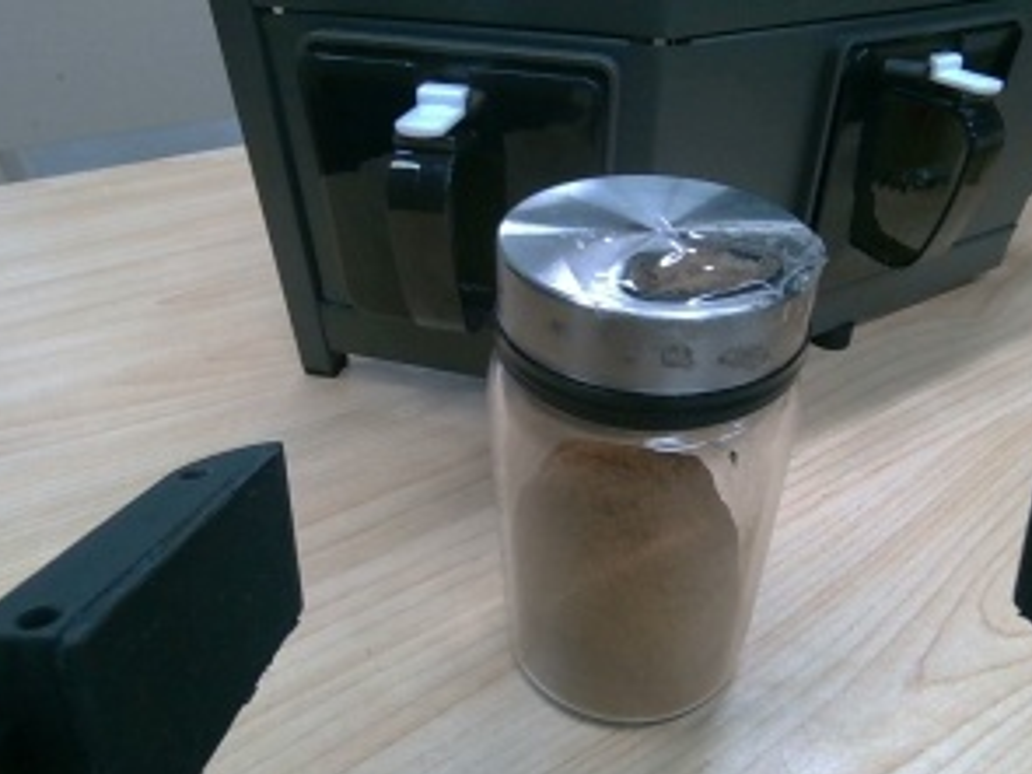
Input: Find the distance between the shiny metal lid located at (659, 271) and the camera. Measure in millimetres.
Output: 118 millimetres.
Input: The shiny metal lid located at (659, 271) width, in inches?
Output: 1.9 inches.
